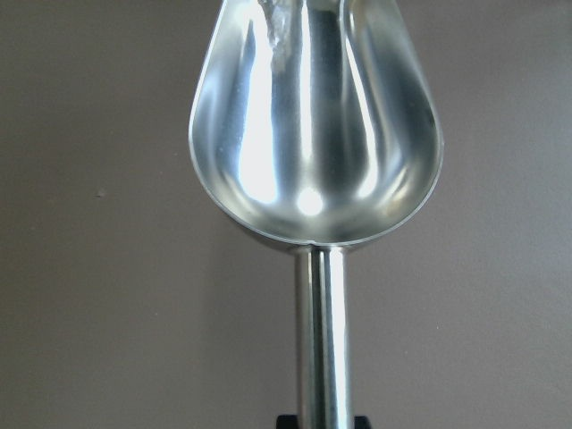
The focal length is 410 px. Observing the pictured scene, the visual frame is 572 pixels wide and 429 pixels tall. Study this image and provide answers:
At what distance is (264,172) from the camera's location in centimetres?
12.5

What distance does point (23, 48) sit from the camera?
0.312 m

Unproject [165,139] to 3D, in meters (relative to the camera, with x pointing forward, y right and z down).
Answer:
(0.306, -0.090, -0.054)

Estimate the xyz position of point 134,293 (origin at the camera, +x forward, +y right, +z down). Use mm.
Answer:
(293, -108, 57)

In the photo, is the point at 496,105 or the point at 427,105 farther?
the point at 496,105

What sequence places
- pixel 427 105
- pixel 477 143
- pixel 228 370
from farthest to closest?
1. pixel 477 143
2. pixel 228 370
3. pixel 427 105

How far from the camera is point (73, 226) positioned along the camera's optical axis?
29.8cm

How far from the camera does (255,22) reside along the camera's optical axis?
0.132 meters

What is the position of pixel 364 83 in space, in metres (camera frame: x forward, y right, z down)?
(0.133, 0.025, -0.042)

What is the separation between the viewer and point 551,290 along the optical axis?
29.8 centimetres

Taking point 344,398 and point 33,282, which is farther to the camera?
point 33,282

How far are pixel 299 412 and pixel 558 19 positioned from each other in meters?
0.365

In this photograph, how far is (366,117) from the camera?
0.130 m

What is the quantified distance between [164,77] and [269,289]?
0.579ft

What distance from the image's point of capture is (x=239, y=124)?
12.8 cm

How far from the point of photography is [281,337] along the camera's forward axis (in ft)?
0.956

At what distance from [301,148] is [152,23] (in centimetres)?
25.1

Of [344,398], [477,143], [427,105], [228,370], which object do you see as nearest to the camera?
[344,398]

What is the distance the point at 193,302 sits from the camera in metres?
0.293

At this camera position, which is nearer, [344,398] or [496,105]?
[344,398]

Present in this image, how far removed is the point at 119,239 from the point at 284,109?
0.697 ft

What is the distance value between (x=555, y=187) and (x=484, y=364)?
0.140 meters

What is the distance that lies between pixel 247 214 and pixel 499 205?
9.83 inches
